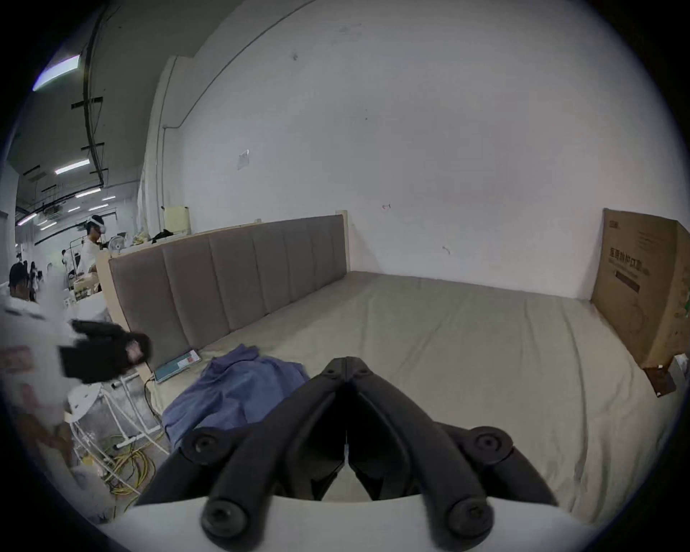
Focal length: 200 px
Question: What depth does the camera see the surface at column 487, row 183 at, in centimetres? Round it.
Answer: 74

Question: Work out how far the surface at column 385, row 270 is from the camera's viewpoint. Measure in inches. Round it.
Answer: 47

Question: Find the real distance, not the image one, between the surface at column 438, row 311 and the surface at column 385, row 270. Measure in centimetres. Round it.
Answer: 52

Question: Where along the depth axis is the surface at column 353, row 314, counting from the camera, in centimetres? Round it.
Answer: 73

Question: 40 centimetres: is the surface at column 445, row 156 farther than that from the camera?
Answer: yes

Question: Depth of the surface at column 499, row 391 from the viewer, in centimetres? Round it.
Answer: 32

